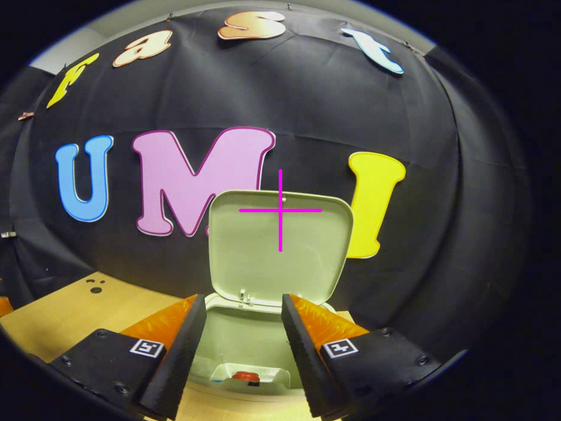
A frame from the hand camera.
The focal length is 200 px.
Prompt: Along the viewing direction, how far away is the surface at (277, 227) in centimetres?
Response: 24.5 cm.

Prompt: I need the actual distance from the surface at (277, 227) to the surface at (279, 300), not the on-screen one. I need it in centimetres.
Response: 13.9 cm.

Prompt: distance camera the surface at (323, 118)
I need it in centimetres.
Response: 37.4 cm.

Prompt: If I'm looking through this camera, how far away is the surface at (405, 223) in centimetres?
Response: 44.5 cm.

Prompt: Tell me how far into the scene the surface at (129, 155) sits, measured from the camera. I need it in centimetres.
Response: 36.3 cm.

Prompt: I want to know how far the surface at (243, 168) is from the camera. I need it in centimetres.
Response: 39.7 cm.

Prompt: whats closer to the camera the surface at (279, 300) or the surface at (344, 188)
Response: The surface at (279, 300).

